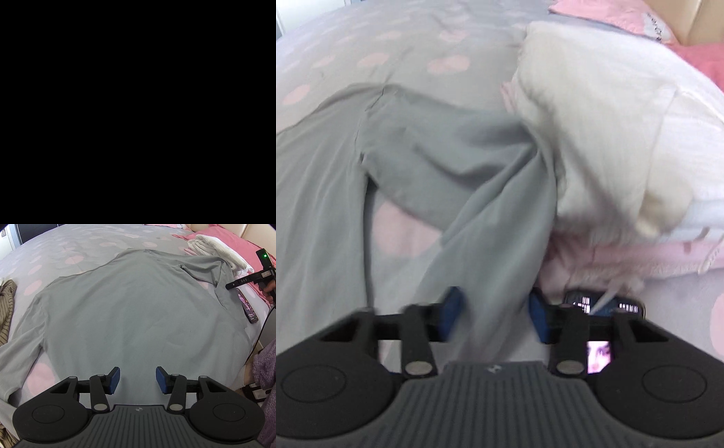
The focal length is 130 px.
Query: What's the depth of the dotted bedspread at (68, 244) in this frame, in inches?
Result: ~17 inches.
Query: The surface at (77, 271) — depth, in inches?
Result: ~13 inches.
Query: Taking the surface at (162, 278) as the closer one, how much farther is the surface at (57, 246), in inches?
Result: ~4 inches.
Query: camera to the surface at (226, 276) distance pls
Measure in inches.
Result: ~13 inches.
Query: Please tell me the depth of the surface at (157, 262) as seen from the camera. Measure in inches.
Result: ~15 inches.
Query: Give me the range from the camera to the surface at (135, 278). Measure in inches.
Result: ~12 inches.
Query: Measure how far the surface at (57, 246) and the dotted bedspread at (68, 244) are from each other. Measure in inches.
Result: ~3 inches.
Query: How far is the surface at (145, 330) from me, looking through this camera, in inches?
Result: ~10 inches.
